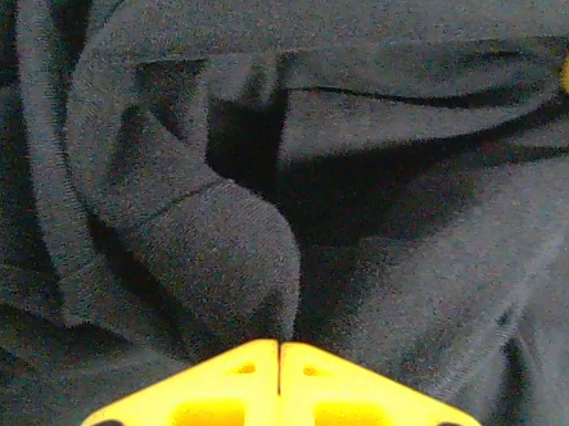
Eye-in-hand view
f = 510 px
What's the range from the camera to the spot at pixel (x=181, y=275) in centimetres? approximately 10.3 cm
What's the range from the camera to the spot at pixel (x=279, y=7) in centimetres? approximately 10.1 cm
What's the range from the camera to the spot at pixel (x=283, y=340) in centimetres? approximately 9.7 cm
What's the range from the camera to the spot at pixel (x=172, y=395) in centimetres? approximately 7.3 cm
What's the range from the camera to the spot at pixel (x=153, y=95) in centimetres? approximately 10.8 cm
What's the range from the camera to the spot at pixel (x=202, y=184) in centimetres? approximately 10.3 cm
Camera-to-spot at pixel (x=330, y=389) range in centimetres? approximately 7.5 cm
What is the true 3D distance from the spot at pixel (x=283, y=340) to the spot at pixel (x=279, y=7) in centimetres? approximately 6.6 cm
